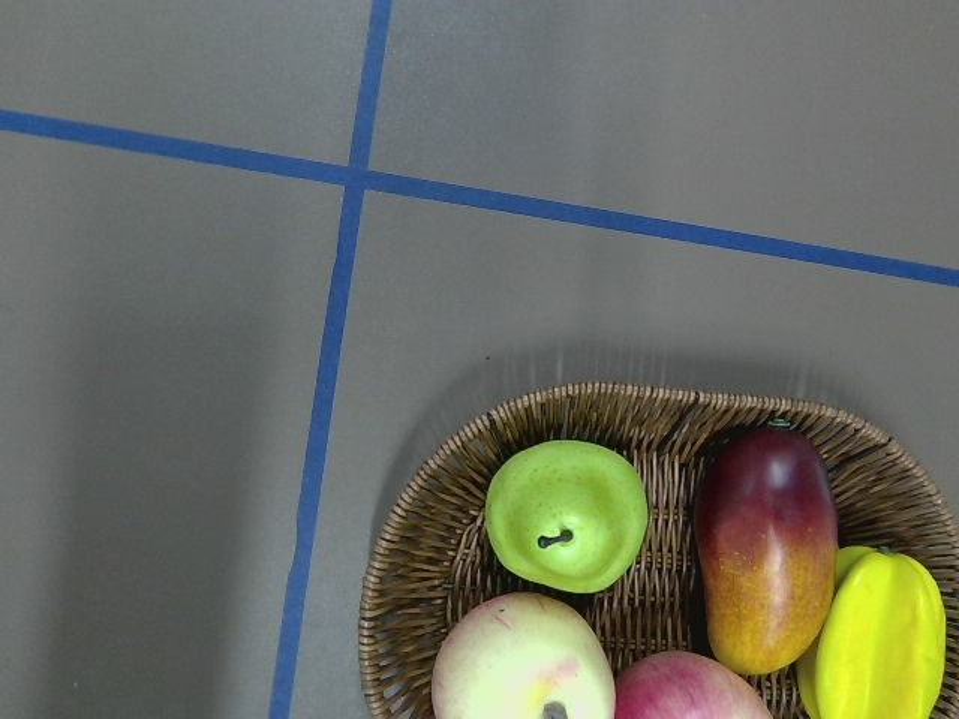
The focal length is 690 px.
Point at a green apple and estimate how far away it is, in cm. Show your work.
Position in the image: (568, 514)
Opposite edges: (489, 489), (643, 538)
Size in the image = sqrt((643 - 489)^2 + (538 - 489)^2) = 162 px
Actual size: about 7.3 cm
Distance = focal length * actual size / size in the image = 690 * 7.3 / 162 = 31.1 cm
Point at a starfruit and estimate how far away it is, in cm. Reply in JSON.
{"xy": [880, 634], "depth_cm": 32.8}
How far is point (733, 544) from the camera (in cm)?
32.8
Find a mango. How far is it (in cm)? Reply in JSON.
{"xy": [764, 547], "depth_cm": 32.3}
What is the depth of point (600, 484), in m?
0.302
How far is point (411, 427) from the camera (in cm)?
36.0
